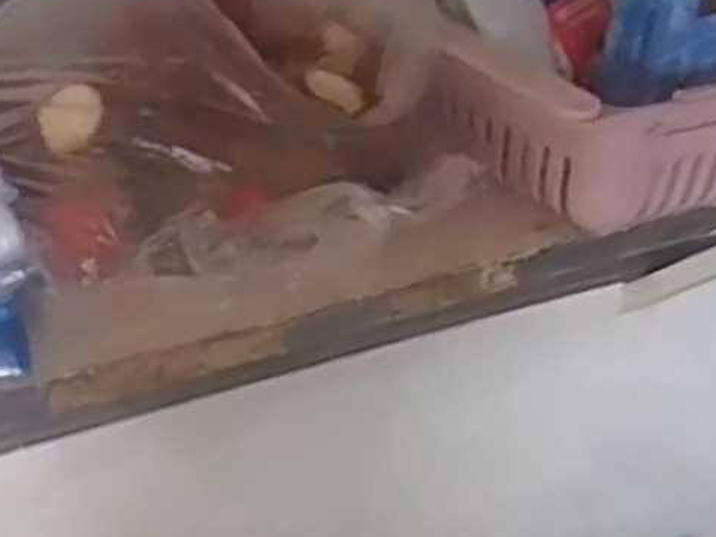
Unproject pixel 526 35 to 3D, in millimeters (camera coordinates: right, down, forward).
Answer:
(75, -105, 526)

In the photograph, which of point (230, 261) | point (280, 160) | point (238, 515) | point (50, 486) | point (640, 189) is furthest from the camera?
point (238, 515)

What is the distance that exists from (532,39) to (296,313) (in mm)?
193

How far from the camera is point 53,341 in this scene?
36.8cm

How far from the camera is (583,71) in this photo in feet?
1.697

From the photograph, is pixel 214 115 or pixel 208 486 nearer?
pixel 214 115

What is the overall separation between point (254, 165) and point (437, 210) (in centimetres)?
7.6

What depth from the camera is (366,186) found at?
0.438m

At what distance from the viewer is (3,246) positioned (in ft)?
1.181

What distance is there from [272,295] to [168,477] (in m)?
0.468

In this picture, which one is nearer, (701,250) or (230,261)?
(230,261)

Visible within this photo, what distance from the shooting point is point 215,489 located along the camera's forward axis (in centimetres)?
85.9

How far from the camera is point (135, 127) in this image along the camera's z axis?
15.75 inches

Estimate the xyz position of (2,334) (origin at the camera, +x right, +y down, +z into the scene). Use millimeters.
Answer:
(-125, 23, 367)

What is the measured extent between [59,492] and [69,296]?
1.503 feet

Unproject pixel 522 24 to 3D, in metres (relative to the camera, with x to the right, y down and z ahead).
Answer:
(0.072, -0.109, 0.525)

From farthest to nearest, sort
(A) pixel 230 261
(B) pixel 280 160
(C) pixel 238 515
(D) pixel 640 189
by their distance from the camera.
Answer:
(C) pixel 238 515 → (D) pixel 640 189 → (B) pixel 280 160 → (A) pixel 230 261

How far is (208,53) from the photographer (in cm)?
42.7

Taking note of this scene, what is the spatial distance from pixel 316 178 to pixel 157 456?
445mm

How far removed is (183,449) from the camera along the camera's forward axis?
82.4 cm

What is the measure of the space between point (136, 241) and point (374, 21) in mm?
181

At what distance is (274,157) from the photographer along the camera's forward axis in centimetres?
42.8

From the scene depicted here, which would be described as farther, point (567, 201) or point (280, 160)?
point (567, 201)
